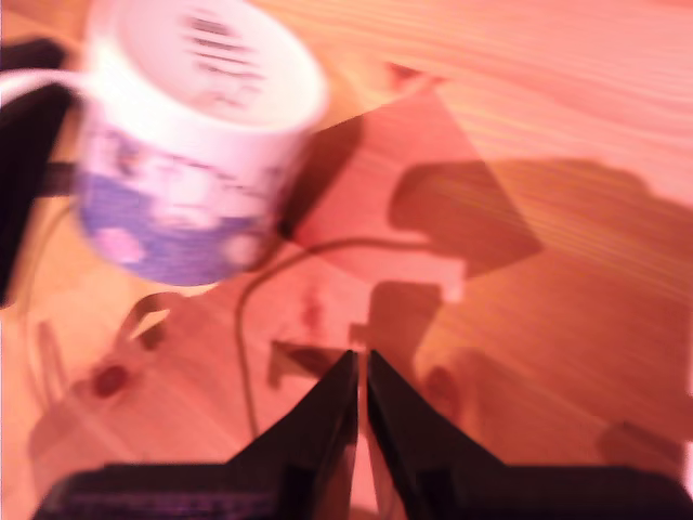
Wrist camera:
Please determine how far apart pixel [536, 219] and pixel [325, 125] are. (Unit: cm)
10.6 cm
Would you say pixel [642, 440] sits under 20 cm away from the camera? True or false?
true
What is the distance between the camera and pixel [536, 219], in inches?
7.2 in
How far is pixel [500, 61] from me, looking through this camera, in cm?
19.5 cm
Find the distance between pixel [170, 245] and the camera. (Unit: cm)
16.3 cm
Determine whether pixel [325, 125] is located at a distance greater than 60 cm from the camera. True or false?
false
